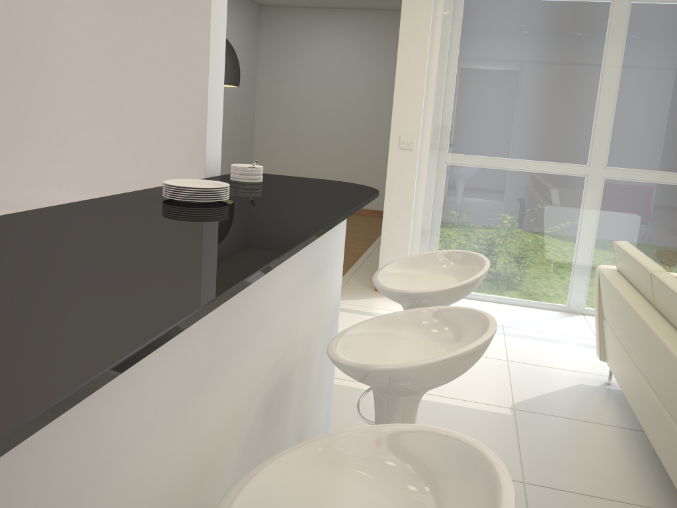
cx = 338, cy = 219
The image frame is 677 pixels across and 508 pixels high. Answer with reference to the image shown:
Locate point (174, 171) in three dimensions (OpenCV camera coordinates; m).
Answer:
(-0.71, -0.21, 2.53)

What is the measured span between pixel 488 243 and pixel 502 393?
1.95 meters

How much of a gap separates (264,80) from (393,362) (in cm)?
857

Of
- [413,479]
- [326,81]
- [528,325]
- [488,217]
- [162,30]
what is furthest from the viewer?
[326,81]

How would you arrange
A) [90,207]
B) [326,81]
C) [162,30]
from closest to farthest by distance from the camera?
1. [90,207]
2. [162,30]
3. [326,81]

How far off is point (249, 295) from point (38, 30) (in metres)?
1.92

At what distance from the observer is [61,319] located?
0.78 m

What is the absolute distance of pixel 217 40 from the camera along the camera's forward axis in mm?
2477

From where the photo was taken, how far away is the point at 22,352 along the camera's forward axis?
0.68 metres

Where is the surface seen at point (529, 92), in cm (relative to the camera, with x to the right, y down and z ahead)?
(160, -106, 489)

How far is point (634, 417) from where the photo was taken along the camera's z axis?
3237 millimetres

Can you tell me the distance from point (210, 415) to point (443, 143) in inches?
165

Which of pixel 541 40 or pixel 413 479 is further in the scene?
pixel 541 40

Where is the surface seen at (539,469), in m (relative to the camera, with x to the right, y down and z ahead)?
(0.91, 1.14, 2.66)

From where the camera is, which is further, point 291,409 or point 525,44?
point 525,44

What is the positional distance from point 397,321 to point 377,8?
8007 millimetres

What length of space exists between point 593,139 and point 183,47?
12.0 ft

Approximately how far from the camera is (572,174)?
491cm

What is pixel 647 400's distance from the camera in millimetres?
2634

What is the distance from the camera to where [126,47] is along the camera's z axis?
98.2 inches

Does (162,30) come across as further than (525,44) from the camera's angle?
No

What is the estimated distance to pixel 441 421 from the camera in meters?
3.04

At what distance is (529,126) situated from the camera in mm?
4931
